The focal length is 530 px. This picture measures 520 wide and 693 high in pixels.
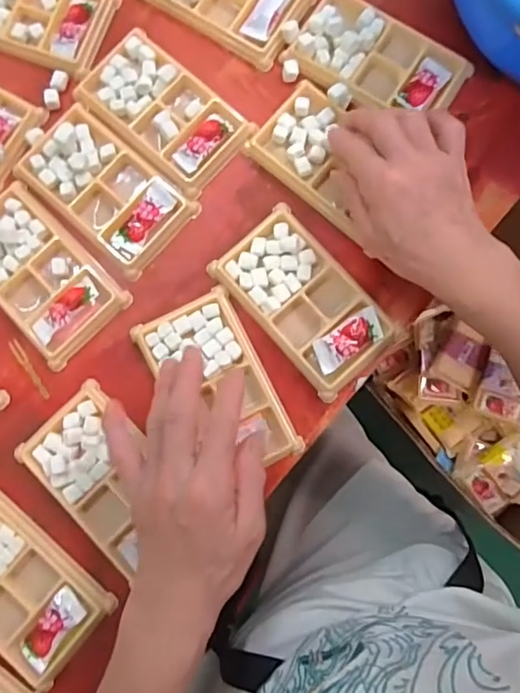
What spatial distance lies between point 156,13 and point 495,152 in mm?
306

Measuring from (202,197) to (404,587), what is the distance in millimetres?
348

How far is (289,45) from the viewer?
0.418 metres

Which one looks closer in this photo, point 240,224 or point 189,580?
point 189,580

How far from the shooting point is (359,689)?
0.280 m

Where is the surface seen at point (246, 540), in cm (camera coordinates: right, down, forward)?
(-0.9, 10.9, 31.1)

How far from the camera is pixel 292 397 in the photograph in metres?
0.408

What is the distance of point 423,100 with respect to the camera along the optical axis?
1.331 feet

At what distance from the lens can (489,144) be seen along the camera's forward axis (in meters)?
0.417

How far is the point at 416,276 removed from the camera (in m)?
0.352

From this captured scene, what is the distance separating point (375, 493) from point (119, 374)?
27.5cm

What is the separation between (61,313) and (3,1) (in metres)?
0.276

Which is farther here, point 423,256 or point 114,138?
point 114,138

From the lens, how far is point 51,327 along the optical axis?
0.402 m

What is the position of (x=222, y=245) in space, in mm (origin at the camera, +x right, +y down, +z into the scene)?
(-30, -84, 419)

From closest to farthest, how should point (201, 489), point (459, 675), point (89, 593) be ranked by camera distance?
point (459, 675) → point (201, 489) → point (89, 593)

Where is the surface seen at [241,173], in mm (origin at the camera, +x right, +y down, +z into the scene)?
(-15, -143, 418)

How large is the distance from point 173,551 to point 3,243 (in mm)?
267

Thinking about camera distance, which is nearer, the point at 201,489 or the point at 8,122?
the point at 201,489

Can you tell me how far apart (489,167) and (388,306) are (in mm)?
140

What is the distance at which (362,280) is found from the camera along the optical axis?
41.3 centimetres

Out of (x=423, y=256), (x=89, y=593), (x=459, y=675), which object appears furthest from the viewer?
(x=89, y=593)

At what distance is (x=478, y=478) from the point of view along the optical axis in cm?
80.8
